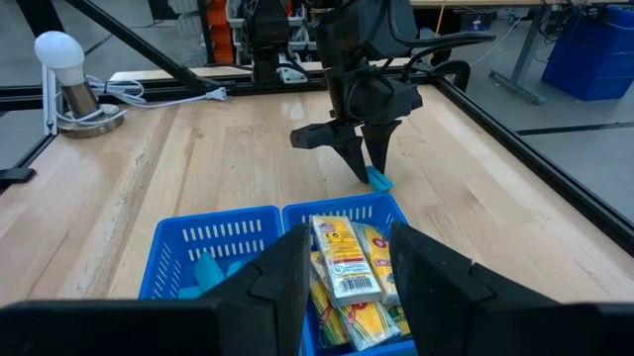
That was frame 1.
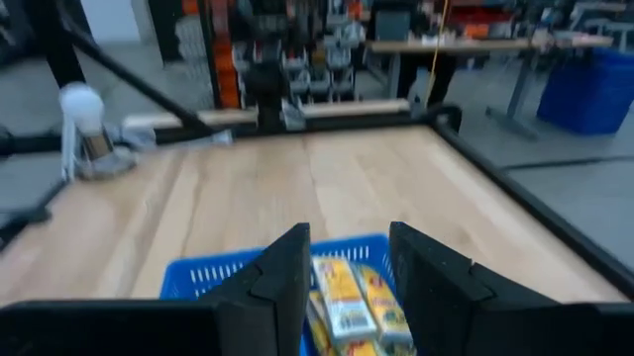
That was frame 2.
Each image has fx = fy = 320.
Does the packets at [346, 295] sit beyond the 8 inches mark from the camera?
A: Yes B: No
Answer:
A
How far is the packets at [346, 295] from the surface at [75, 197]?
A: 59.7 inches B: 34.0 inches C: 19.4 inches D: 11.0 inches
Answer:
C
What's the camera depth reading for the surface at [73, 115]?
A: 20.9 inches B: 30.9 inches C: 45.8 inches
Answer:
A
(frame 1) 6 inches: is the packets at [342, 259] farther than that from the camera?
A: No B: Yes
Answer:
B
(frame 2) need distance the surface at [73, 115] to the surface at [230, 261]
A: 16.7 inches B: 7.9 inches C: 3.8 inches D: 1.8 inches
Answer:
A
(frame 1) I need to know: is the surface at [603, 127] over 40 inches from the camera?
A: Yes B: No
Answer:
A
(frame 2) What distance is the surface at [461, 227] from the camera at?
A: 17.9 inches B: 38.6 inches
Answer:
A
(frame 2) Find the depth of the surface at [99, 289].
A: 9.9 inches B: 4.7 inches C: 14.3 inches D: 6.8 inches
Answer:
C
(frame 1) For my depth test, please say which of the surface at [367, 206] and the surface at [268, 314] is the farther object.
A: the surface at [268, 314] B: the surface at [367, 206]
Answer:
B
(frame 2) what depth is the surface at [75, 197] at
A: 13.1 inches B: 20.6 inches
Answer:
B
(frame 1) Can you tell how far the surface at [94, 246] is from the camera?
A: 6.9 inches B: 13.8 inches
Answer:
B
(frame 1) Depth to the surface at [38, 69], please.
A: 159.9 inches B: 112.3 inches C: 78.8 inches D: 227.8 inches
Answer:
B
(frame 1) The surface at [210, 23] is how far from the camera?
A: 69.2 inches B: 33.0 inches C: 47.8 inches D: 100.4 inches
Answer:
D
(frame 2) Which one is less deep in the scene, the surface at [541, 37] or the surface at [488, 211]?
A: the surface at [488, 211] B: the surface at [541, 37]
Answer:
A
